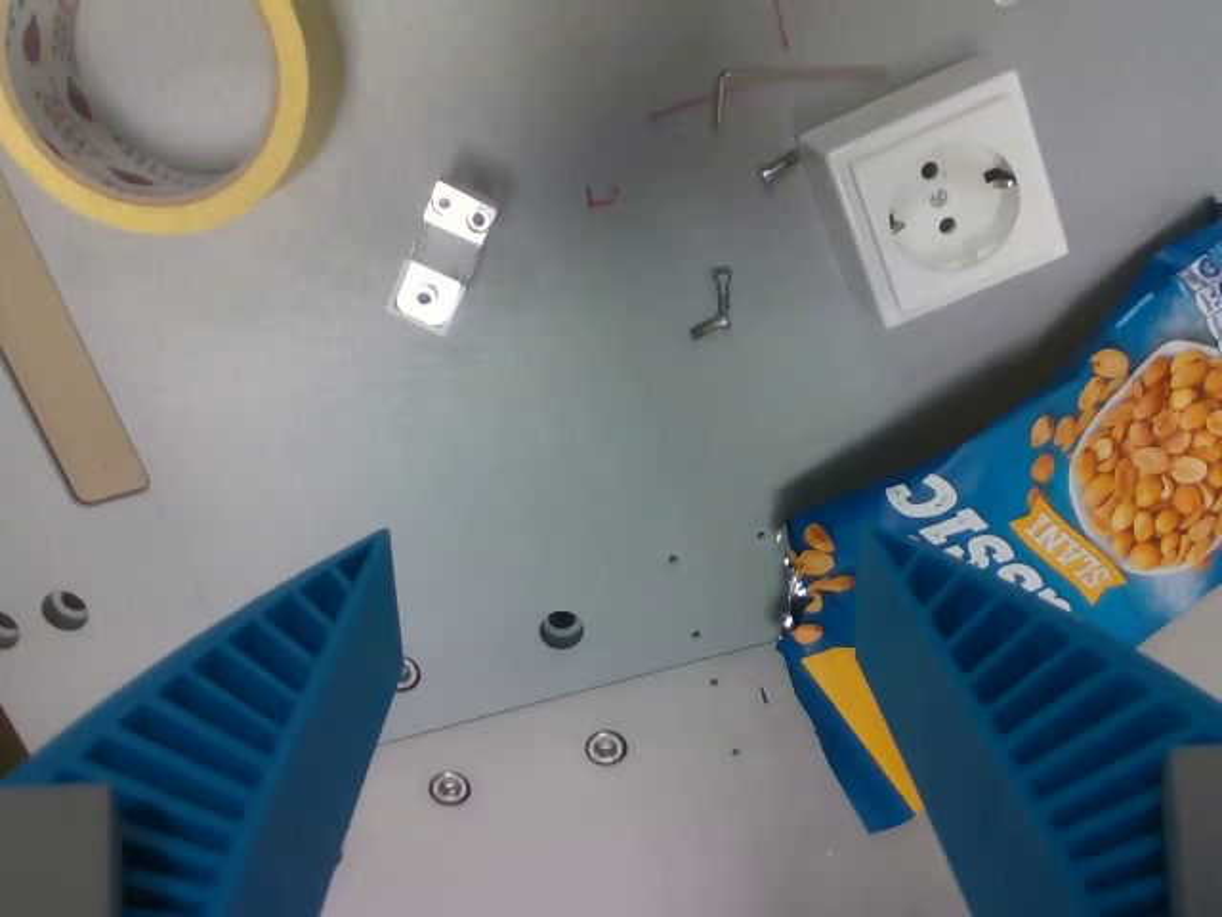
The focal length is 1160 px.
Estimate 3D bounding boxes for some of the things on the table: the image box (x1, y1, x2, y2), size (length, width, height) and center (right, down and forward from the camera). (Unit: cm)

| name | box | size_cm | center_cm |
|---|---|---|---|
| white power socket | [800, 59, 1067, 327] | [6.6, 6.4, 4.8] | [10.4, -8.8, 38.6] |
| metal bracket | [388, 181, 498, 334] | [5.2, 2.2, 2.9] | [-5.7, -7.0, 40.2] |

